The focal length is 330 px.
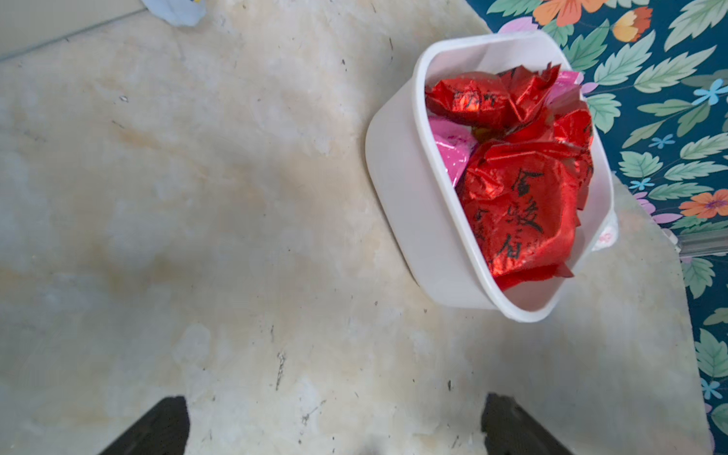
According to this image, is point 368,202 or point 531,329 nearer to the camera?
point 368,202

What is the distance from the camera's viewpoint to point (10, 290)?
0.11 m

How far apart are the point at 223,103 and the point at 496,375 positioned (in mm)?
271

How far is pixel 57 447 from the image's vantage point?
11.1 cm

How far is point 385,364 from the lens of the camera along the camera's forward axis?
20.5cm

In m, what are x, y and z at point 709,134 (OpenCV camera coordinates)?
(0.491, -0.125, 0.497)

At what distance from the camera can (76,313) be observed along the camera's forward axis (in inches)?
4.78

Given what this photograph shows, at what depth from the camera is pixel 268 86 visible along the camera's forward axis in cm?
19.5

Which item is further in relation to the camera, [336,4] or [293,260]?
[336,4]

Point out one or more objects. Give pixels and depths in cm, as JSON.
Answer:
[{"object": "storage box", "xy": [405, 207], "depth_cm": 20.3}]

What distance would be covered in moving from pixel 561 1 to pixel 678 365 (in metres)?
0.54

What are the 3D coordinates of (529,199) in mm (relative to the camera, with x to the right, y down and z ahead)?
(90, -14, 185)

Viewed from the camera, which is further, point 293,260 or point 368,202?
point 368,202

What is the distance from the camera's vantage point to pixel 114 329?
0.13 meters

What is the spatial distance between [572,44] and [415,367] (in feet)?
1.40

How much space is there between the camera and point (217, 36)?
18.1 centimetres

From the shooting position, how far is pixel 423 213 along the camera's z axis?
0.630 feet

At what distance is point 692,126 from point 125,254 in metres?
0.69
